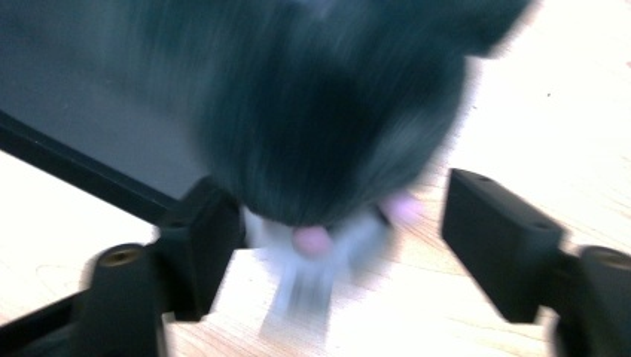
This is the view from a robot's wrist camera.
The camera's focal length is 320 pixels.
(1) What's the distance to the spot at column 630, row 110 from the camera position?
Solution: About 203 mm.
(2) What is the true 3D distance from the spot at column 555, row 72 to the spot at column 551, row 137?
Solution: About 41 mm.
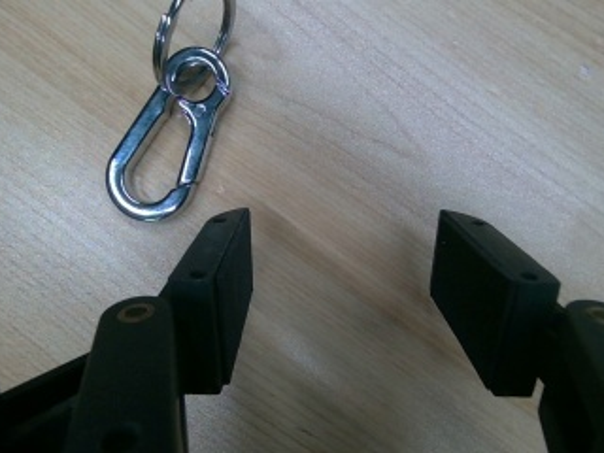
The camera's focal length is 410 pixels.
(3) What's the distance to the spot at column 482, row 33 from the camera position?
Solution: About 116 mm.
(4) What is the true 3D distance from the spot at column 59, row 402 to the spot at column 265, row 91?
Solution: About 88 mm.
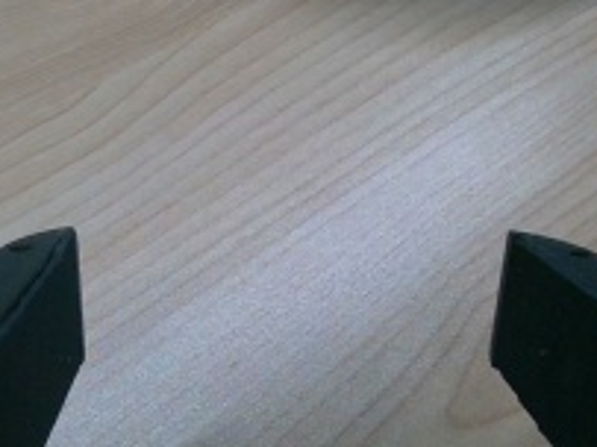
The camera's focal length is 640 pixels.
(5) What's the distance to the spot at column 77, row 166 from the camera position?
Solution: About 165 mm.
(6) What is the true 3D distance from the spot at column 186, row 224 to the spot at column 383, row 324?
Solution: About 52 mm.
